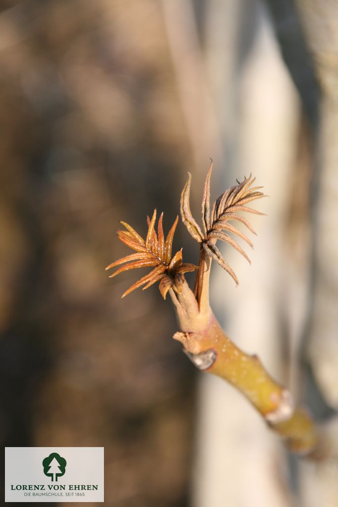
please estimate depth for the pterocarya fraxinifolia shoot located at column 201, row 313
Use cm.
20.3 centimeters.
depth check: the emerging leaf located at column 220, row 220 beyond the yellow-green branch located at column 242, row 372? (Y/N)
N.
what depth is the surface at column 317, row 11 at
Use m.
Its depth is about 0.255 meters.
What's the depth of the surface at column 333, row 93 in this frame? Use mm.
273 millimeters from the camera.
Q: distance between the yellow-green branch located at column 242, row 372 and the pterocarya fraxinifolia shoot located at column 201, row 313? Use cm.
approx 4.1 centimeters
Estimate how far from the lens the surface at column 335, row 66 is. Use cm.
Estimated at 26.3 centimeters.
